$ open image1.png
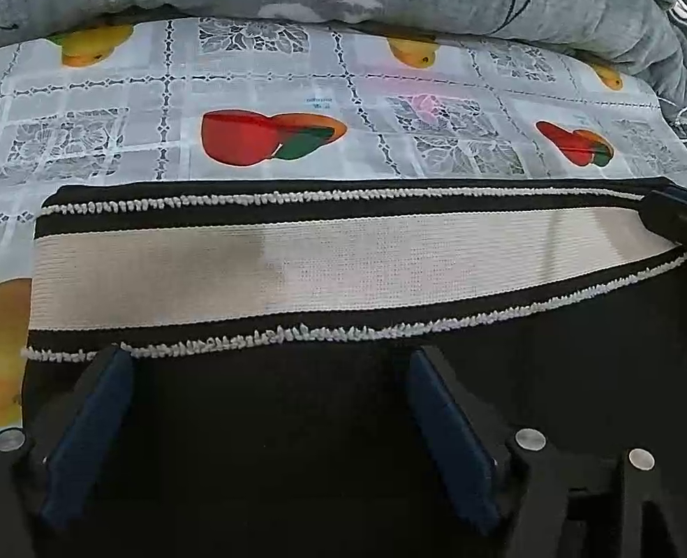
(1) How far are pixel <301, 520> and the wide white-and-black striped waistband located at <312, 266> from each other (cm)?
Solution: Around 6.8 centimetres.
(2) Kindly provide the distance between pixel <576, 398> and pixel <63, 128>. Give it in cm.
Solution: Looks like 28.4 centimetres.
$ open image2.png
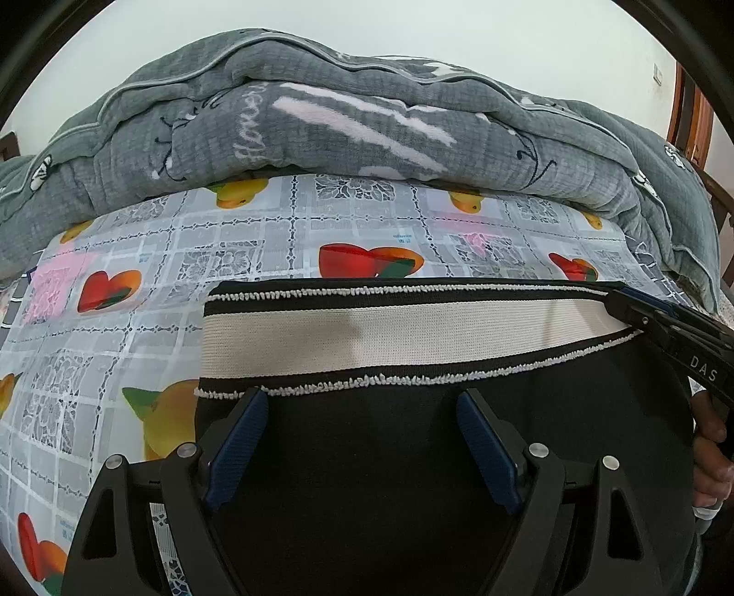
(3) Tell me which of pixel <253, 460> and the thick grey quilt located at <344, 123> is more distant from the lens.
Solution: The thick grey quilt located at <344, 123> sits farther back.
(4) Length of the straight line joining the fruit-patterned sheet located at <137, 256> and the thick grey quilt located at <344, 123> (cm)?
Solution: 23.1 centimetres or so.
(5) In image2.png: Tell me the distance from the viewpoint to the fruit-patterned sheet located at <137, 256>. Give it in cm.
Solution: 20.2 centimetres from the camera.
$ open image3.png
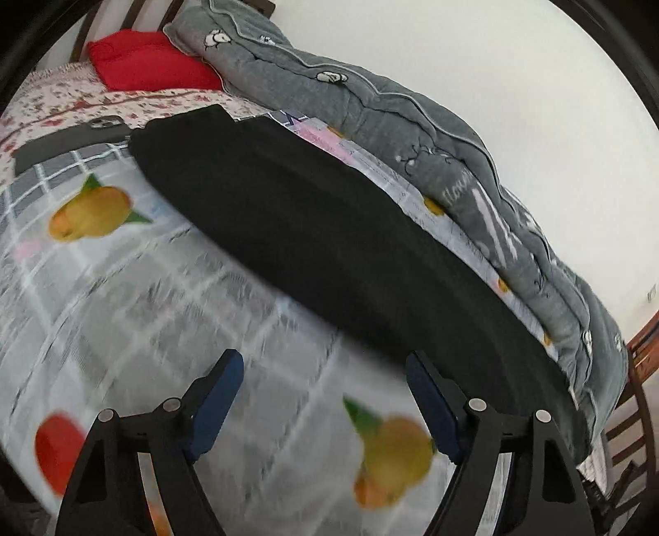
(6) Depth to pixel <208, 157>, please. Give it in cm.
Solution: Looks like 16.6 centimetres.
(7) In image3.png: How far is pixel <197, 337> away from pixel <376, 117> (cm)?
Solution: It comes to 55.0 centimetres.
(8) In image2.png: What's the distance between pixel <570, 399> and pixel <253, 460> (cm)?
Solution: Around 14.9 centimetres, point to point.
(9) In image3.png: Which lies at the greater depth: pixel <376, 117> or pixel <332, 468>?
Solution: Pixel <376, 117> is further away.
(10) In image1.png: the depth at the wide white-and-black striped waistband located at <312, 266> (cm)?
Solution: It's 12.0 centimetres away.
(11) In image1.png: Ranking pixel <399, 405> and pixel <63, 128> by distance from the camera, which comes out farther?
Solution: Pixel <63, 128>, it's more distant.
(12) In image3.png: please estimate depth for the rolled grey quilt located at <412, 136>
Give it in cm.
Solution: The depth is 45.2 centimetres.
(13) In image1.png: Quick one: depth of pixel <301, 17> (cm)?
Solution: I'd say 27.0 centimetres.
